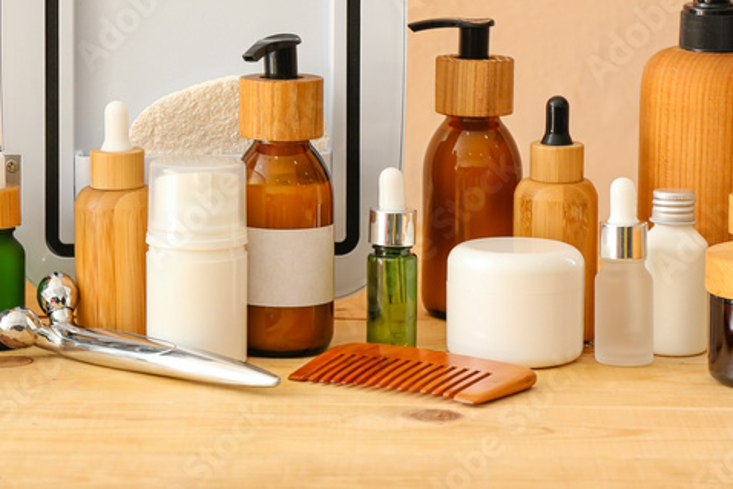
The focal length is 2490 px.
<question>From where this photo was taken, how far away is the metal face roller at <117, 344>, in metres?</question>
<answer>1.065 m or so.</answer>
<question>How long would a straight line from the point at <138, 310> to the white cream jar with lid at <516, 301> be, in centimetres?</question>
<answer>That's roughly 16.6 cm.</answer>
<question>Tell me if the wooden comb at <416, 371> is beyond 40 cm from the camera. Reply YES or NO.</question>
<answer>YES</answer>
